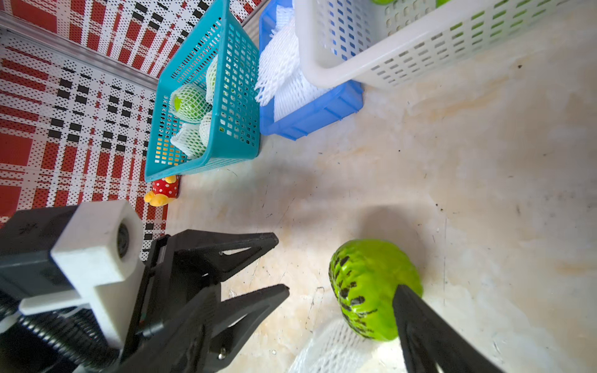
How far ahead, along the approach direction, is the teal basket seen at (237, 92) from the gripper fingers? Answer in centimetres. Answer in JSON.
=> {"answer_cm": 29.8}
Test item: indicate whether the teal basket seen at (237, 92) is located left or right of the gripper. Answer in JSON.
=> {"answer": "left"}
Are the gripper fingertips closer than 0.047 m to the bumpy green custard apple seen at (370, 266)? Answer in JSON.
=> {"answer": false}
